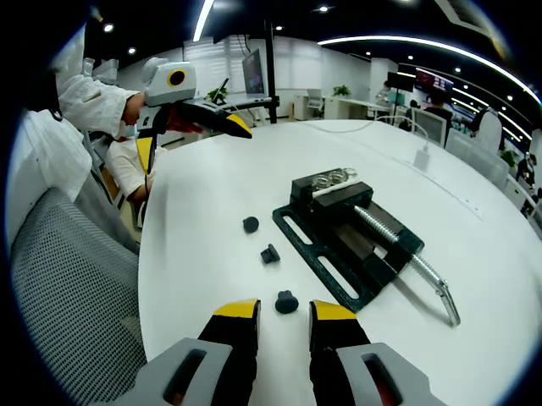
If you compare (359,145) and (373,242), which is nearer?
(373,242)

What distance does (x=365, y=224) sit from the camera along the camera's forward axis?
0.17 m

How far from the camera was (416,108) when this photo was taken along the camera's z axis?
51.93 inches

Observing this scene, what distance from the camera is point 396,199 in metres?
0.25

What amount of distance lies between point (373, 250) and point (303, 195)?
9.5cm

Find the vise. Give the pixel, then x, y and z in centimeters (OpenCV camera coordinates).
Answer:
[355,237], at (7.1, 2.0, 15.9)

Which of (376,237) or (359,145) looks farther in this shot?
(359,145)

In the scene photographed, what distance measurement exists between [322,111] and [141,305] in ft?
15.08

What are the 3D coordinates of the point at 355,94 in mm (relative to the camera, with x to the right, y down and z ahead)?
(2503, -4045, 4609)

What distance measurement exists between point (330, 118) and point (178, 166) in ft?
12.91

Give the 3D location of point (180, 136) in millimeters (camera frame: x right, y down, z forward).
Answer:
(-2402, -1916, 3575)

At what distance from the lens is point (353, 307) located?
0.12 meters

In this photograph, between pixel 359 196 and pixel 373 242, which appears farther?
pixel 359 196

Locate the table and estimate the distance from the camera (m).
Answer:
(212, 195), 0.266 m

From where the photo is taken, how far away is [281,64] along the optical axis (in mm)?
3501

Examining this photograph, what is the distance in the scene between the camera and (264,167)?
1.105 ft

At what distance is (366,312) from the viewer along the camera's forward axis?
0.12 meters

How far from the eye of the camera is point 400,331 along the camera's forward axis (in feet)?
0.34

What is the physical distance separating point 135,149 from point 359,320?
38.12 inches
